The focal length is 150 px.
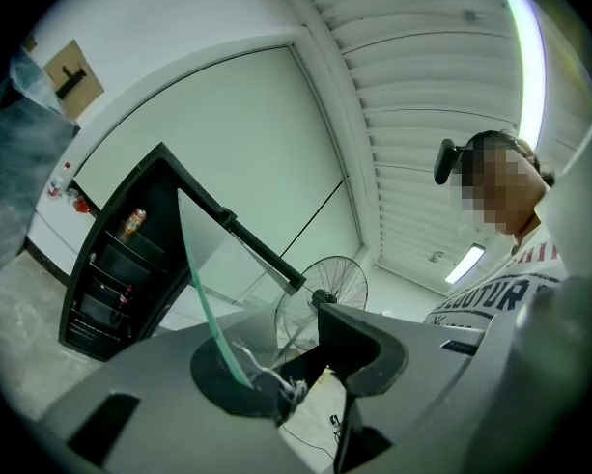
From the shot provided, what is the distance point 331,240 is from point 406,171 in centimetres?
137.2

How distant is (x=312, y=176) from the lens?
1462 millimetres

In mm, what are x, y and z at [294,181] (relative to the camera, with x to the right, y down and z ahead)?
(-18, -532, 1326)

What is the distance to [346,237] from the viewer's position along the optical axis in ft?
7.813

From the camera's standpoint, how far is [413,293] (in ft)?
8.863

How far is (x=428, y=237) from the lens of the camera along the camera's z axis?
6.260 ft

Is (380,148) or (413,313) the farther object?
(413,313)

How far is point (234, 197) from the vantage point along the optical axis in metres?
1.005

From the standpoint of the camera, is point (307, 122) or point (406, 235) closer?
point (307, 122)

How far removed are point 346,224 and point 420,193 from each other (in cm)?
116.5

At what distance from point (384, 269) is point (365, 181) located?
250.5 centimetres

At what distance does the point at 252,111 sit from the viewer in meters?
0.866

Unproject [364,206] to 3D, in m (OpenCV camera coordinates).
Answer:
(1.077, -0.486, 2.140)

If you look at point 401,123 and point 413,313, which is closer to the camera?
point 401,123

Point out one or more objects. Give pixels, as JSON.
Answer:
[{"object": "drink can", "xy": [135, 223]}]

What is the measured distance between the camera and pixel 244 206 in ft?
3.548

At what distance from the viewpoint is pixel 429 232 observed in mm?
1829

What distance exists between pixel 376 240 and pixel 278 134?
2.692 m
